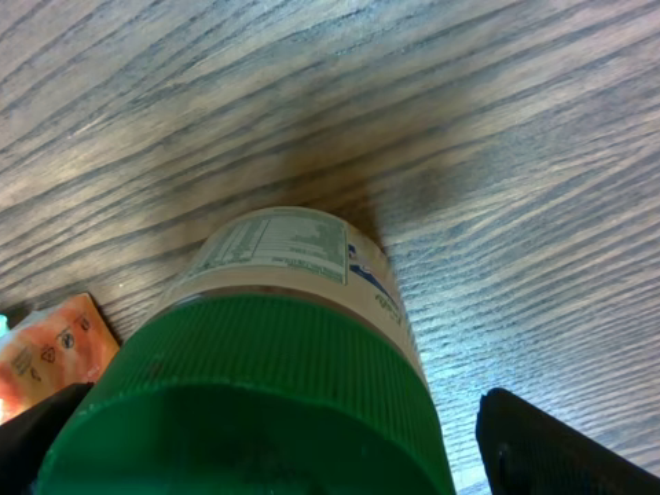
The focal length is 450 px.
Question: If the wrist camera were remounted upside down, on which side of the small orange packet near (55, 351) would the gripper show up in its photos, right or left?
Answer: left

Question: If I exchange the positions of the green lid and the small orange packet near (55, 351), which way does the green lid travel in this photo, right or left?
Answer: left

